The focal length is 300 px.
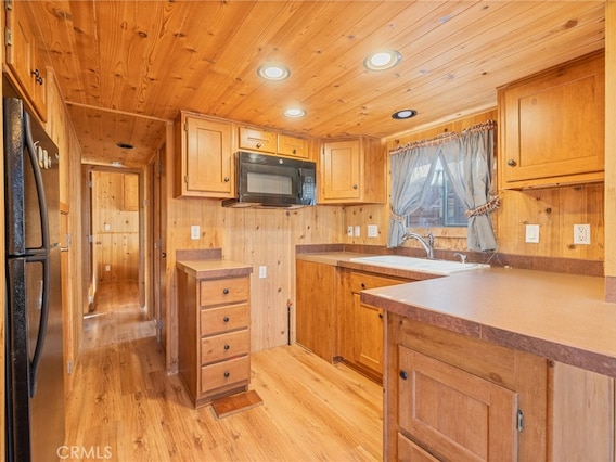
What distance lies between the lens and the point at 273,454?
5.44ft

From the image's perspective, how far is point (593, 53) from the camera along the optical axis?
5.14 feet

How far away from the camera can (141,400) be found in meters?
2.11

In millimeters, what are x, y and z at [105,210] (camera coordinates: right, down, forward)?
(-4327, -428, 6144)

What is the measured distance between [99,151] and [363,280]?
356 centimetres

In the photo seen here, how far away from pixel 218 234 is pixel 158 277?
1.17 meters

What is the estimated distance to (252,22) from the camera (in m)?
1.32

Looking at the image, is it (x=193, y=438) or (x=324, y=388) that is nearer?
(x=193, y=438)

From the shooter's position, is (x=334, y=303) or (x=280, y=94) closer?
(x=280, y=94)

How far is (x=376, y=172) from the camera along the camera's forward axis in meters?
3.10

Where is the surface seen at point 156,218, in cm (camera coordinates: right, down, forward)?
(-181, -15, 347)

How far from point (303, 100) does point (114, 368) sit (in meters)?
2.80

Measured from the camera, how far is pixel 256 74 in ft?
5.87

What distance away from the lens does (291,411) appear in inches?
80.8

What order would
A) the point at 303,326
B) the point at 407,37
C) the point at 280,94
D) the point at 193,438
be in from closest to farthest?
the point at 407,37 → the point at 193,438 → the point at 280,94 → the point at 303,326

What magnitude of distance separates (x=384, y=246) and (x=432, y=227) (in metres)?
0.51

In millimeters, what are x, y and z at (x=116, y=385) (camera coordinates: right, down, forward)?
(-1533, 1235, 2304)

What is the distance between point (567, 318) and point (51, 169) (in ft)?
6.86

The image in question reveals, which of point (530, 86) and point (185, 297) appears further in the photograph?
point (185, 297)

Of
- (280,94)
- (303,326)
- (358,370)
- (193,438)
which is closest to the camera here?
(193,438)

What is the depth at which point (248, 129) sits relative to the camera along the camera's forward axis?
264cm

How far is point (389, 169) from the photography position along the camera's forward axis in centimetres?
309

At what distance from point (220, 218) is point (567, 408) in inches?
103
